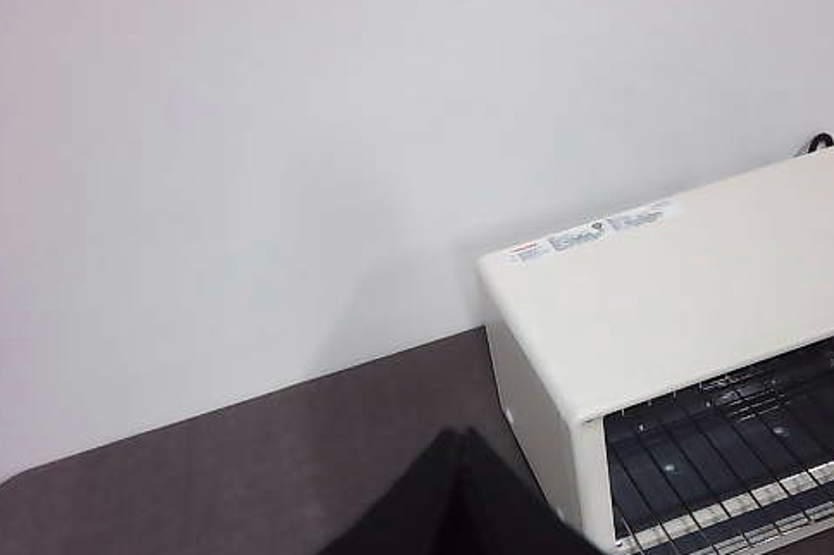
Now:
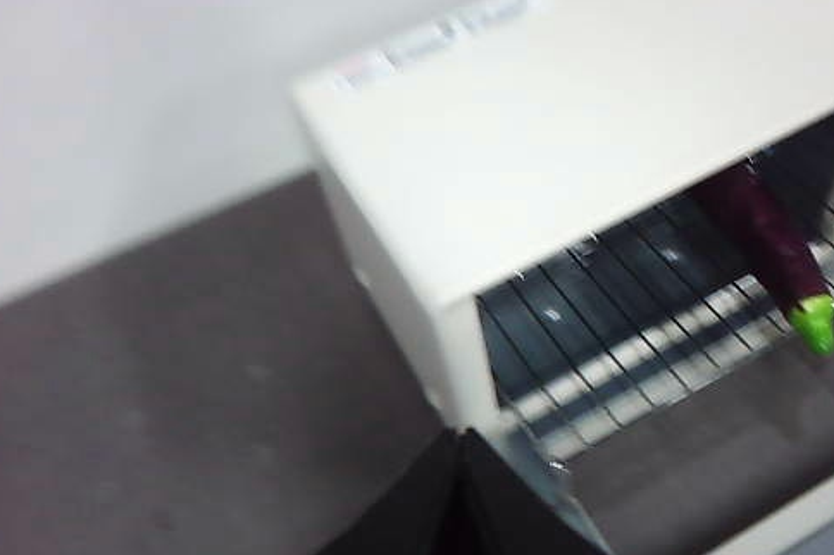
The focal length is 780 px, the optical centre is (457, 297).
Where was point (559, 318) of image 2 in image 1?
[678, 471]
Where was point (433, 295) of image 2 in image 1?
[573, 410]
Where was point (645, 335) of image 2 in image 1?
[753, 493]
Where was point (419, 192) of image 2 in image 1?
[569, 338]
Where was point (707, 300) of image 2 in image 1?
[808, 469]
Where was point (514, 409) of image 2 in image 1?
[632, 537]
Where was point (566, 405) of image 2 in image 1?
[677, 539]
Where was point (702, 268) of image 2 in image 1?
[806, 443]
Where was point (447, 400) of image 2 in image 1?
[572, 511]
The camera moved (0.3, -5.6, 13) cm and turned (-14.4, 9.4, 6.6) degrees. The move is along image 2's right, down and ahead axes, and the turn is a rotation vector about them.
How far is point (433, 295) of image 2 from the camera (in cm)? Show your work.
In image 1: (573, 410)
Lens distortion: small
Without the rotation = (573, 410) rotated by (14.4, -9.4, -6.6) degrees = (444, 206)
Shift in y = 206 − 295 = -89 px
Pixels from centre = 206 − 297 = -91 px
Depth = (focal length × move down − pixels from centre × move ahead) / shift = (780 × (-5.6) − (-91) × 13) / (-89) = (-4368 − (-1183)) / (-89) = -3185 / (-89) = 35.8 cm
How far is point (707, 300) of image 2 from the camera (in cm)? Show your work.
In image 1: (808, 469)
Lens distortion: small
Without the rotation = (808, 469) rotated by (14.4, -9.4, -6.6) degrees = (664, 235)
Shift in y = 235 − 300 = -65 px
Pixels from centre = 235 − 297 = -62 px
Depth = (focal length × move down − pixels from centre × move ahead) / shift = (780 × (-5.6) − (-62) × 13) / (-65) = (-4368 − (-806)) / (-65) = -3562 / (-65) = 54.8 cm
